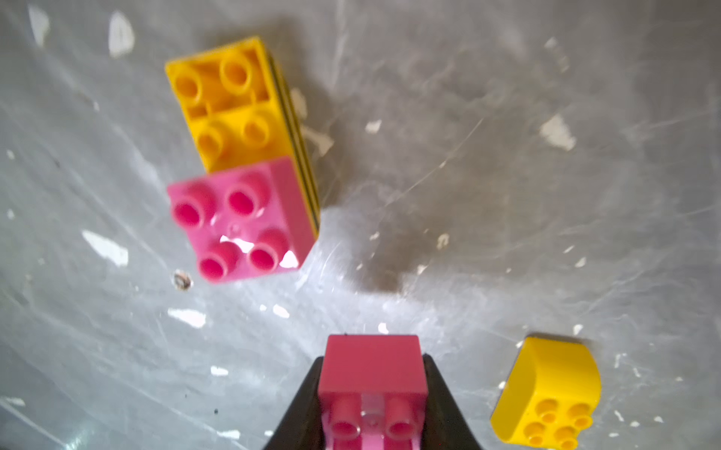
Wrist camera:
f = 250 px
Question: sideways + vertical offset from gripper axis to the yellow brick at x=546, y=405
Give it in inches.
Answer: 3.3 in to the right, 1.5 in down

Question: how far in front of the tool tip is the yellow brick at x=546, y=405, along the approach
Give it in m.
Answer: 0.011 m

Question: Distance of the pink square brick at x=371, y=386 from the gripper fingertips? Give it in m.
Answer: 0.023 m

